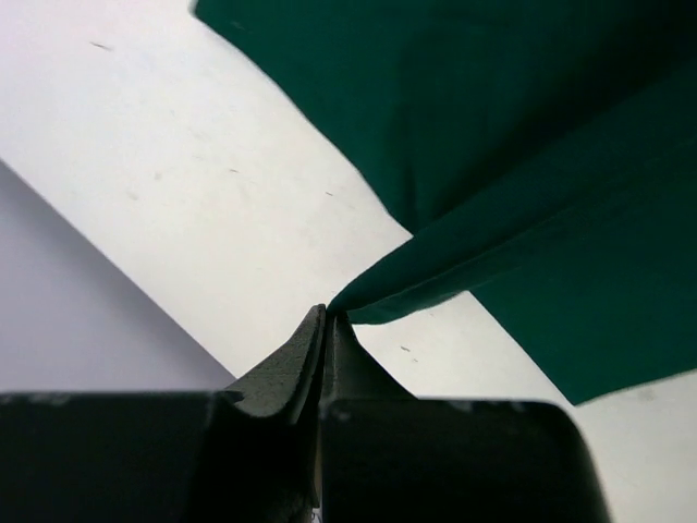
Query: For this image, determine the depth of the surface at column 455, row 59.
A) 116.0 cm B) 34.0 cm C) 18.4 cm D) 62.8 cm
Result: C) 18.4 cm
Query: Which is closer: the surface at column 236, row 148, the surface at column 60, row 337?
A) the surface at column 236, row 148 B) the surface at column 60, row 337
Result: A) the surface at column 236, row 148
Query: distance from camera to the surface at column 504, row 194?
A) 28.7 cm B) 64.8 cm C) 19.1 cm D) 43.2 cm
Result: C) 19.1 cm
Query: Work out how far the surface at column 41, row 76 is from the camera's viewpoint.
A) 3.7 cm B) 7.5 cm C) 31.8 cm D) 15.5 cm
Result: C) 31.8 cm
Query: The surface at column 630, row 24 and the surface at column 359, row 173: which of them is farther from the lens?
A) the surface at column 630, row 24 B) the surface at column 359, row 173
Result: B) the surface at column 359, row 173
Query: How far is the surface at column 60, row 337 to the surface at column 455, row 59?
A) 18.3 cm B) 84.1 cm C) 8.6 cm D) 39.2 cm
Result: D) 39.2 cm
